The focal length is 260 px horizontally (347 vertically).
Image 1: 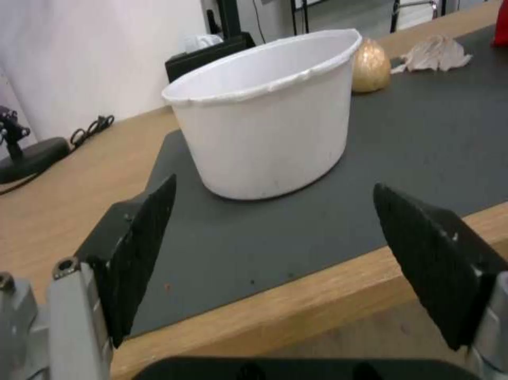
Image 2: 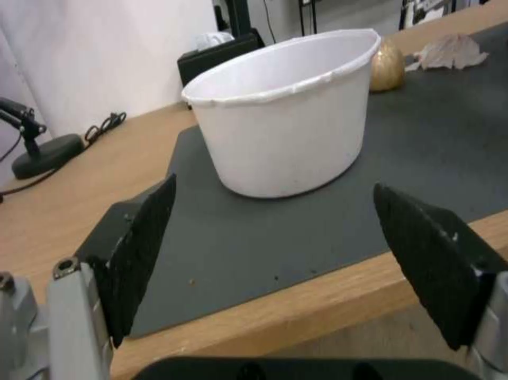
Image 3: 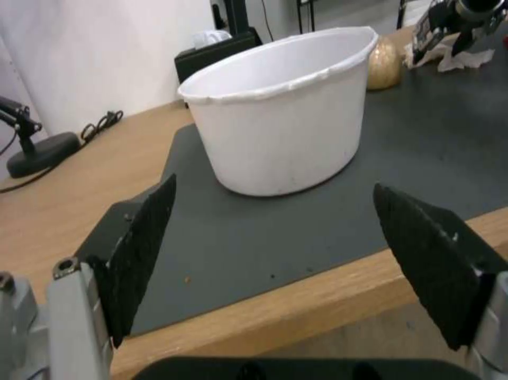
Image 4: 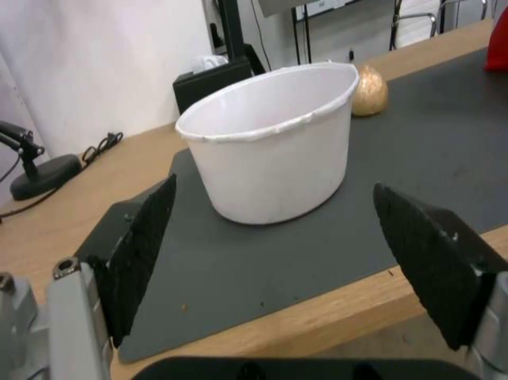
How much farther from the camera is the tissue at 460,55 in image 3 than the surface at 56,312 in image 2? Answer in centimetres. 35.1 cm
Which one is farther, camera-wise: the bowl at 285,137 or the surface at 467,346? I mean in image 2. the bowl at 285,137
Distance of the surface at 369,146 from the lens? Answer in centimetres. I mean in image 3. 30.0 cm
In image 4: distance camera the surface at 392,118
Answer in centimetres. 41.8 cm
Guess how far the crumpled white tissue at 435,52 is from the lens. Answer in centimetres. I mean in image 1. 44.2 cm
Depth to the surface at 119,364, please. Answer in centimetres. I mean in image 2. 18.2 cm
